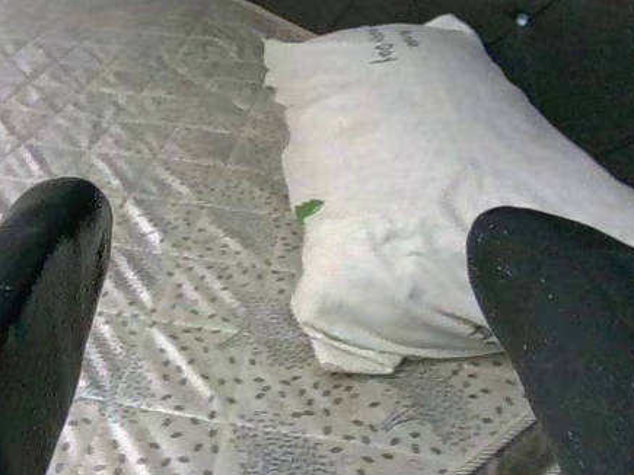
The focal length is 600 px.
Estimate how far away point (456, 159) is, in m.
0.56
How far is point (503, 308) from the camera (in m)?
0.09
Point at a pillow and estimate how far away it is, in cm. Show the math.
Pixel: (416, 139)
Opposite edges: (296, 211), (600, 167)
Apparent size = √((600 − 296)² + (211 − 167)²) = 307 px
True size ≈ 29.4 cm
Distance = focal length × true size / apparent size = 600 × 29.4 / 307 = 57.5 cm
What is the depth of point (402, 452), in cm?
47.3
